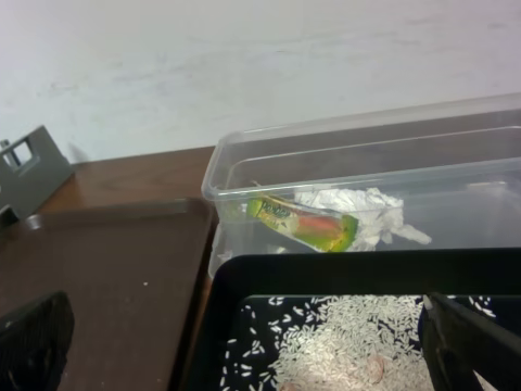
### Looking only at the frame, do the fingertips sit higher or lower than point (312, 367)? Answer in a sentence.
The fingertips are higher in the frame.

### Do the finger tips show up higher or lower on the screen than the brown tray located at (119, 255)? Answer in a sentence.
In the frame, the finger tips appear lower than the brown tray located at (119, 255).

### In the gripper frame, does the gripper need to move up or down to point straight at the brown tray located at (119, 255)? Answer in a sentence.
In the gripper's own frame, pointing straight at the brown tray located at (119, 255) requires the gripper to move down.

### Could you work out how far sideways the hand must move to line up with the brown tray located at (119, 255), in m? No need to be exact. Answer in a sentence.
Taken left-right from the claw, the brown tray is located 0.14m left.

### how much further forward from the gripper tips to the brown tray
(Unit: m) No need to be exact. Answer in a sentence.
Along the tool axis, the brown tray sits beyond the tool tip by 0.26m.

